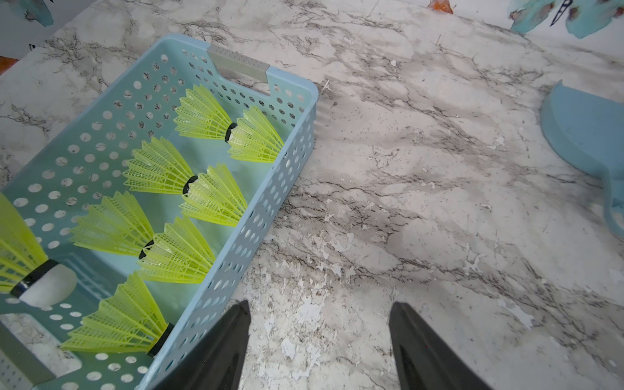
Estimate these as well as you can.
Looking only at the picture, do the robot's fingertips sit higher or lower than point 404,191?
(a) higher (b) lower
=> b
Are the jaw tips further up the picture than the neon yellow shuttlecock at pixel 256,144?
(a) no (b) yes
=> a
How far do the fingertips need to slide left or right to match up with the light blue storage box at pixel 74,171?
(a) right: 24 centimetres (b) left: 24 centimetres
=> b
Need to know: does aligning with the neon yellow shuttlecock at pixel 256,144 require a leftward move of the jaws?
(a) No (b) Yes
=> b
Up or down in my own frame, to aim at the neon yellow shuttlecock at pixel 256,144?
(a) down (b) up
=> b
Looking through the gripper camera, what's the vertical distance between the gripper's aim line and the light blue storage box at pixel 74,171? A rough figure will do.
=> up: 1 centimetre
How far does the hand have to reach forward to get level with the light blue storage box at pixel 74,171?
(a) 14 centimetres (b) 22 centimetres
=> a
